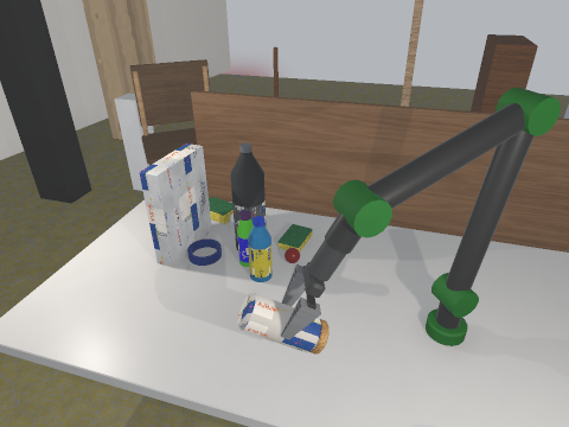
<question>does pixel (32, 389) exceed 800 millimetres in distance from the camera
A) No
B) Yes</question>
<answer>B</answer>
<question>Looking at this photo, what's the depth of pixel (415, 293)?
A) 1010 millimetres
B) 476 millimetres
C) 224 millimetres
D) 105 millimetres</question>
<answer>A</answer>
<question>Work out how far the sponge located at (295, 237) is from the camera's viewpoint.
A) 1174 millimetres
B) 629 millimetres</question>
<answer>A</answer>
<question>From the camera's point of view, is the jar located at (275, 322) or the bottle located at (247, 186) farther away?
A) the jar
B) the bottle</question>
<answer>B</answer>
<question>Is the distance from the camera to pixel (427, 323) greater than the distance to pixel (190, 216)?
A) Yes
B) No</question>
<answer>B</answer>
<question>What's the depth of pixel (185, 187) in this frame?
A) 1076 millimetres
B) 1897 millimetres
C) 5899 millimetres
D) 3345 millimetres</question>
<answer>A</answer>
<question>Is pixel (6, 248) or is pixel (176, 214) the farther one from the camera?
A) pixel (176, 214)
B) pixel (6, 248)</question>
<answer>B</answer>
